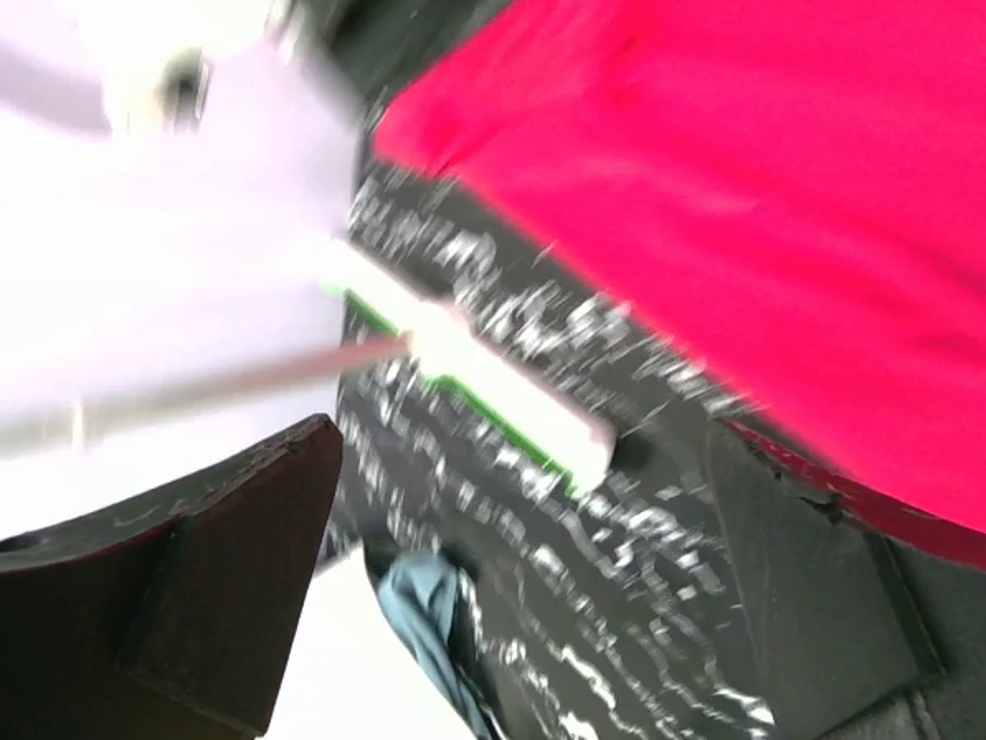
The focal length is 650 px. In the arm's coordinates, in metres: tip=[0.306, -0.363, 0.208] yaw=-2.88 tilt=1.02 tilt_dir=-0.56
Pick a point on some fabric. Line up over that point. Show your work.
Fabric: at (786, 146)
Where the gripper would land: (856, 342)
Offset right in the image ≈ -0.035 m
Offset up in the image ≈ 0.083 m
Image right, in the arm's axes = (cos(yaw), sin(yaw)) = (cos(-2.88), sin(-2.88)) = (-0.966, -0.259)
Image up, in the arm's axes = (-sin(yaw), cos(yaw)) = (0.259, -0.966)
Move = offset right · image right + offset up · image up = -0.035 · (-0.966, -0.259) + 0.083 · (0.259, -0.966) = (0.055, -0.071) m
Goal = tip + move = (0.306, -0.363) + (0.055, -0.071) = (0.361, -0.434) m
Length of the move = √(0.055² + (-0.071)²) = 0.090 m
Already lined up (within 0.02 m)? 0.090 ≥ 0.02, so no
